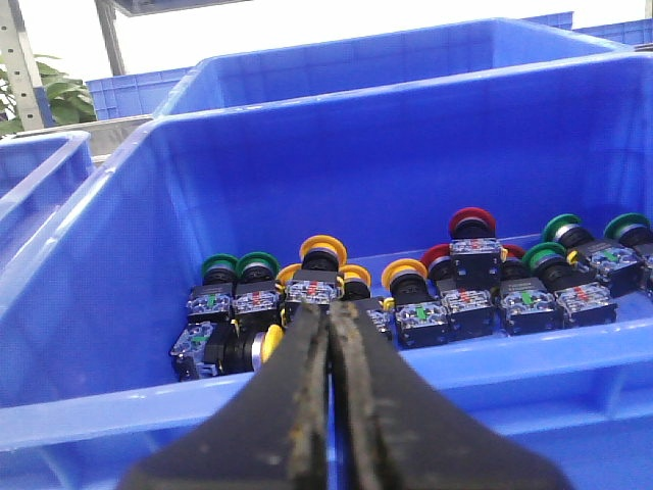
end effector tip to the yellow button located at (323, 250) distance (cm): 27.6
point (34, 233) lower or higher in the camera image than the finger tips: higher
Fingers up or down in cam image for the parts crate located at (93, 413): down
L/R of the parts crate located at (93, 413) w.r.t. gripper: left
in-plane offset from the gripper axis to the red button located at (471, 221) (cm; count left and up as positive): -12.3, -7.2
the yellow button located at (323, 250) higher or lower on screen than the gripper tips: higher
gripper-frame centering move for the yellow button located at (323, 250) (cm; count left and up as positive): -0.1, -8.5
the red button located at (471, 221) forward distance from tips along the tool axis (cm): 29.1
